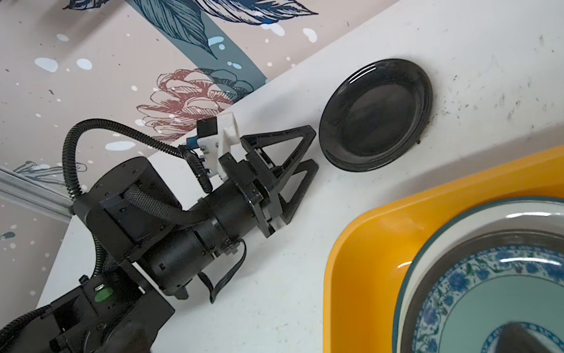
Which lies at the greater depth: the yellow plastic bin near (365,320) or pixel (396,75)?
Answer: That's pixel (396,75).
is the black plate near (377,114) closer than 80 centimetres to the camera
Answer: Yes.
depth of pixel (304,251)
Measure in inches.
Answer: Depth: 16.2 inches.
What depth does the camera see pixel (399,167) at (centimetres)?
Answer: 37.4 centimetres, roughly.
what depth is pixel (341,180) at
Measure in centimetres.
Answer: It's roughly 42.0 centimetres from the lens.
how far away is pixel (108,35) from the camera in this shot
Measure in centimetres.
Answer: 59.1 centimetres.
